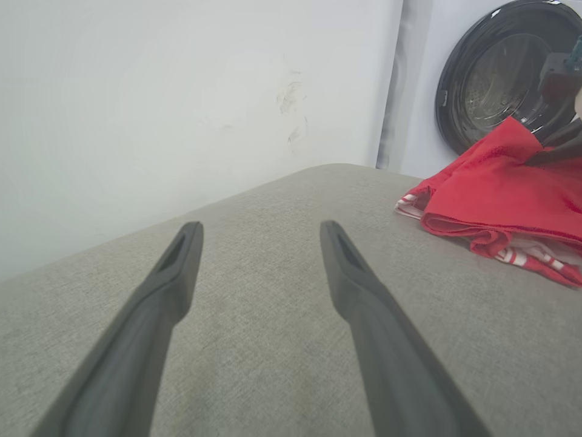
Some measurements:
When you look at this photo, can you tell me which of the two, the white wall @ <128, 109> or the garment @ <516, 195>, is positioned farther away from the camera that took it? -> I think the white wall.
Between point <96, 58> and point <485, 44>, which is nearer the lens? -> Point <96, 58> is in front.
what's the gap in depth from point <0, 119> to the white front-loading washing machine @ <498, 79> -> Approximately 0.585 metres.
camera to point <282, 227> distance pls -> Around 0.335 metres.
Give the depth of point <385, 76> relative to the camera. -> 1.022 metres from the camera.
